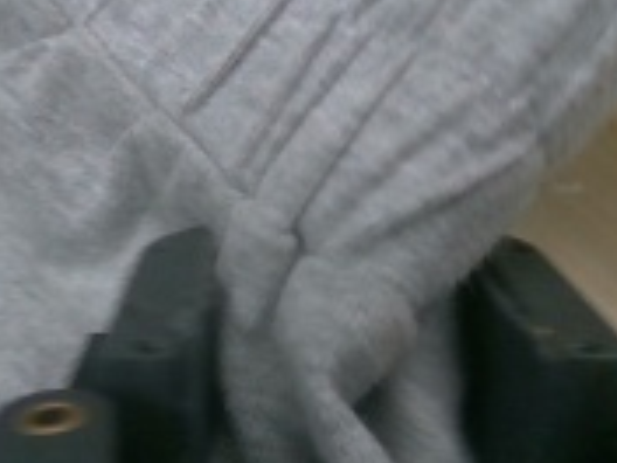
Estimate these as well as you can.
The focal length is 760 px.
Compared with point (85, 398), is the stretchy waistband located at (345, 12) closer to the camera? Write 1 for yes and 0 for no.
0

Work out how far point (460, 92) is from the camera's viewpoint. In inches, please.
It's 4 inches away.

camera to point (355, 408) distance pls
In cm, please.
The camera is 9 centimeters from point (355, 408).

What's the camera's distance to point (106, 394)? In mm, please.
I'd say 70 millimeters.

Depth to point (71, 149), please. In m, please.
Estimated at 0.12 meters.

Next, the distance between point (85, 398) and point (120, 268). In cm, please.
roughly 4 centimeters

